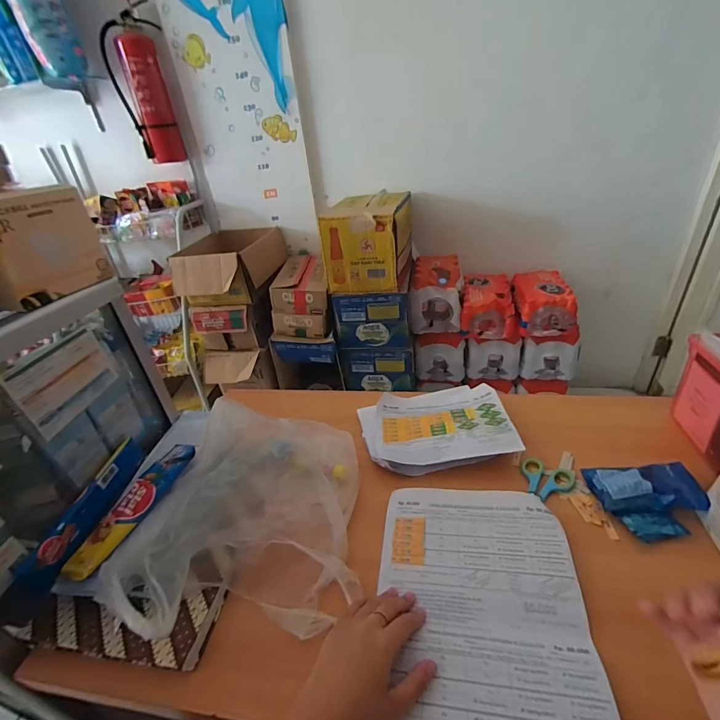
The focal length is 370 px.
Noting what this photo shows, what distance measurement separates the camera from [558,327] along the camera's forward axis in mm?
1334

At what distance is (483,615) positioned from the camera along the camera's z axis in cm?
39.6

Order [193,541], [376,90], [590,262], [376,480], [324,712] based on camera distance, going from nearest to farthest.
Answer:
[324,712] → [193,541] → [376,480] → [376,90] → [590,262]

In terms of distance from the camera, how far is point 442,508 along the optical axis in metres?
0.499

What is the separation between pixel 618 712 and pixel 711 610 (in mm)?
168

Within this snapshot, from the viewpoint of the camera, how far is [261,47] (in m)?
1.305

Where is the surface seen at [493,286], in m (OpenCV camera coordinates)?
(0.510, -0.280, 1.421)

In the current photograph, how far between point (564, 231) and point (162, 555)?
1.682 metres

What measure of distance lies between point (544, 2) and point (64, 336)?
160.5 centimetres

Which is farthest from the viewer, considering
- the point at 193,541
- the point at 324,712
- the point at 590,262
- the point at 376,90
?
the point at 590,262

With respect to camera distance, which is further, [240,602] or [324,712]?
[240,602]

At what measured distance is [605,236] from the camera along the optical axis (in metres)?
1.469

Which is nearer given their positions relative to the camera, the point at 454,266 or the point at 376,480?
the point at 376,480

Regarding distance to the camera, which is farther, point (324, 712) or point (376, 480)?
point (376, 480)

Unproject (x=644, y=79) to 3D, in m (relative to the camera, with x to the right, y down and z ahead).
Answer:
(0.923, -0.911, 1.213)

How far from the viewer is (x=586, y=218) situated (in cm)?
146.2

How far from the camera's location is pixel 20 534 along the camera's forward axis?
0.430 m

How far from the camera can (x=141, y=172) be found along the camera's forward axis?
5.618 feet

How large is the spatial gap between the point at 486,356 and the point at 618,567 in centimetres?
112.3

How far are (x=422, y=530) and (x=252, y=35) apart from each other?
1.643 metres

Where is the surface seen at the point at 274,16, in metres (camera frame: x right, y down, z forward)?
(-0.291, -1.170, 1.272)

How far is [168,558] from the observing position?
406 millimetres

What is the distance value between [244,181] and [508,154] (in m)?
1.040
